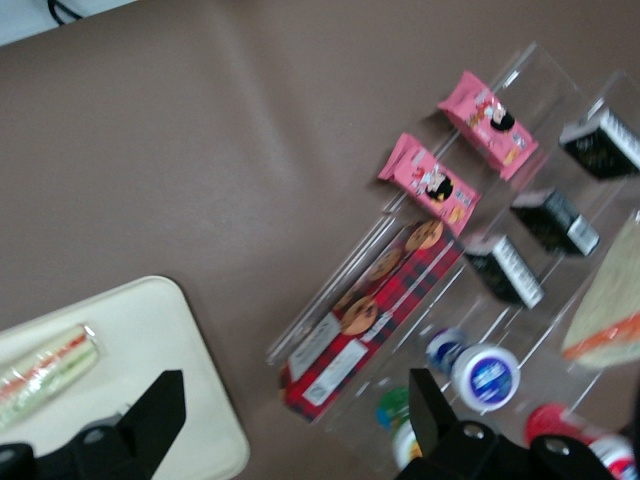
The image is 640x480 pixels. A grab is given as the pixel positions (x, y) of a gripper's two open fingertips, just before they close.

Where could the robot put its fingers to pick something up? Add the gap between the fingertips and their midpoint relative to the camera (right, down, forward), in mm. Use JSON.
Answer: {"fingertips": [[518, 242], [584, 209]], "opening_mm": 83, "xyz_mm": [239, -15, 401]}

